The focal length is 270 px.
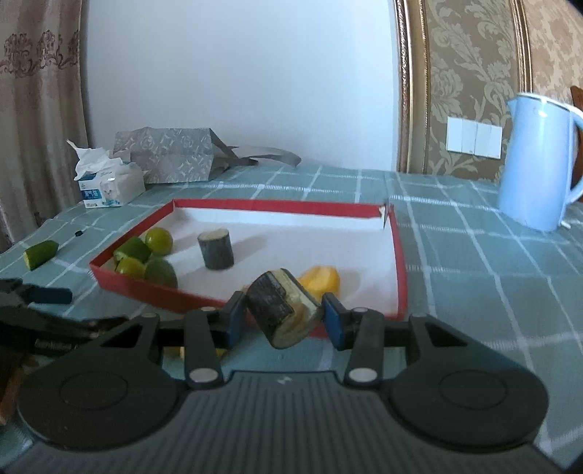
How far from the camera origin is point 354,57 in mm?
639

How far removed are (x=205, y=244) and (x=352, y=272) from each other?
0.156 m

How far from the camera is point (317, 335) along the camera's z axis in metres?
0.199

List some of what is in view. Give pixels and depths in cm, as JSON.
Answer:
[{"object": "dark-barked stub", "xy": [280, 314], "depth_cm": 12.3}, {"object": "tabletop", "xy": [474, 263], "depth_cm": 27.1}, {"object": "red box", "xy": [400, 255], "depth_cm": 23.9}]

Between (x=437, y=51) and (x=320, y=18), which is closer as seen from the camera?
(x=437, y=51)

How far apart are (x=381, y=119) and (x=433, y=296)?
2.039 feet

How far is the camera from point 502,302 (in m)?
0.205

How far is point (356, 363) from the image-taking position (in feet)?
0.203

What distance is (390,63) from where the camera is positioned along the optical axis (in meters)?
0.620

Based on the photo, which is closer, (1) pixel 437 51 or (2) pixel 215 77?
(1) pixel 437 51

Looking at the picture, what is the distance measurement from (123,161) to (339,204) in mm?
461

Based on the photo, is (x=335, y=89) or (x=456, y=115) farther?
(x=335, y=89)

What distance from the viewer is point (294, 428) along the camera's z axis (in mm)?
41

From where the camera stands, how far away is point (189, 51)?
73.6 centimetres

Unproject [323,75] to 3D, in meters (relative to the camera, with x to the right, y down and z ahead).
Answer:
(0.114, -0.447, 0.687)

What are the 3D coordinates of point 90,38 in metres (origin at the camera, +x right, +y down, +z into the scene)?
(-0.890, -0.892, 0.769)

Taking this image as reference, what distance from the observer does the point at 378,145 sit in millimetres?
738

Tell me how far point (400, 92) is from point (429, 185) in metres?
0.253
